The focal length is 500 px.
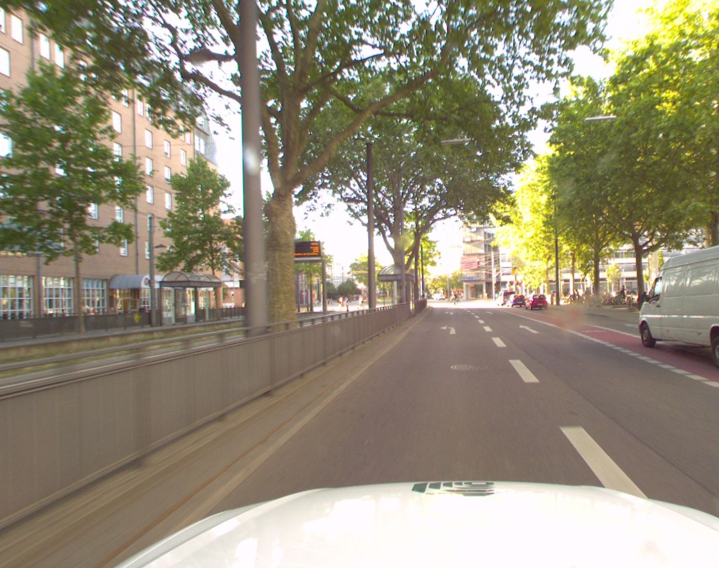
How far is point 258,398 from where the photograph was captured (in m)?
6.91

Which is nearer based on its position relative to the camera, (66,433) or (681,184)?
(66,433)

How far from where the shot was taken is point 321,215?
1722 inches

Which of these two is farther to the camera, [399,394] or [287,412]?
[399,394]

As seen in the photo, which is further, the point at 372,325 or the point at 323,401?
the point at 372,325

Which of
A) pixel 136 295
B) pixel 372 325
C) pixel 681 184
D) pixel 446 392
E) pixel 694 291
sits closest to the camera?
pixel 446 392

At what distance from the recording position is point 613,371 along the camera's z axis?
901 centimetres

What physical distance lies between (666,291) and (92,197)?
74.9 feet

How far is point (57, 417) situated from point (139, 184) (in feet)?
79.2

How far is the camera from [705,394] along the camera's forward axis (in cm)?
669

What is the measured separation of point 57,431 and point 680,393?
298 inches

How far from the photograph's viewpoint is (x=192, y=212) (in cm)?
3627

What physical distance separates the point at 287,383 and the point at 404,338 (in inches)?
402

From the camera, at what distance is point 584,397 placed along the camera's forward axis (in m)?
6.82

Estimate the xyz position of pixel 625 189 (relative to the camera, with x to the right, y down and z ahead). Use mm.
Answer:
(13587, -4788, 23625)

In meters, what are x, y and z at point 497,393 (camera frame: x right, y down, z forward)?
(2.16, 1.67, 7.44)

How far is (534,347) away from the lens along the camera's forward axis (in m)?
13.7

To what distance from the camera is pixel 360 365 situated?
10.5 m

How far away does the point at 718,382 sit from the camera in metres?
7.64

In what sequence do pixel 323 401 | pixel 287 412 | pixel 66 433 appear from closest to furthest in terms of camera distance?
pixel 66 433
pixel 287 412
pixel 323 401

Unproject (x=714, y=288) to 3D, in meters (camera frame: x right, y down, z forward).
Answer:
(7.35, 0.09, 9.25)

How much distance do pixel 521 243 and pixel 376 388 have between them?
51122mm

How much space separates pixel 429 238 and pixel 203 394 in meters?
54.3
